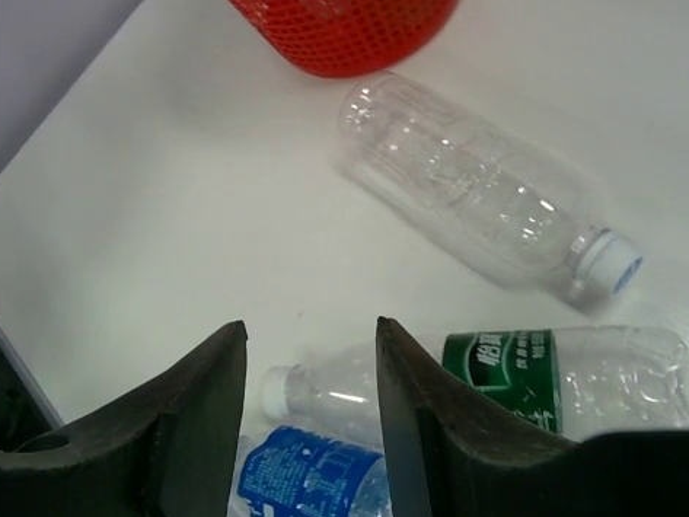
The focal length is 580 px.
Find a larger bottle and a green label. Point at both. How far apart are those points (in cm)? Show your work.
Larger bottle: pixel (494, 200), depth ≈ 36.1 cm
Green label: pixel (510, 367), depth ≈ 27.9 cm
Difference in the image plane ≈ 9.1 cm
Depth difference = 36.1 − 27.9 = 8.2 cm
Total distance = √(difference in the image plane² + depth difference²) = √(9.1² + 8.2²) = 12.2 cm
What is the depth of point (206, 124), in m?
0.527
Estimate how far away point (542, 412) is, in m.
0.267
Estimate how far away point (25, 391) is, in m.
0.484
